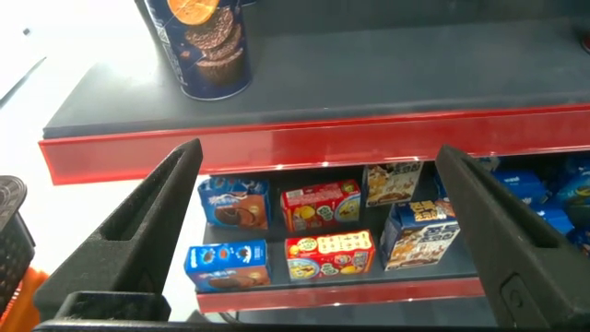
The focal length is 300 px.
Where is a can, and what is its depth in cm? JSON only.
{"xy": [199, 24], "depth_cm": 20.7}
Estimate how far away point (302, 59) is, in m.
0.290
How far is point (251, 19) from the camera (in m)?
0.347
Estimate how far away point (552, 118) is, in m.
0.242
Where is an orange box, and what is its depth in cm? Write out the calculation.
Location: (328, 254)
Edges: (287, 260), (374, 250)
Size in the image = √((374 − 287)² + (260 − 250)²) = 88 px
Physical size ≈ 14.6 cm
Depth = focal length × physical size / size in the image = 300 × 14.6 / 88 = 49.8 cm
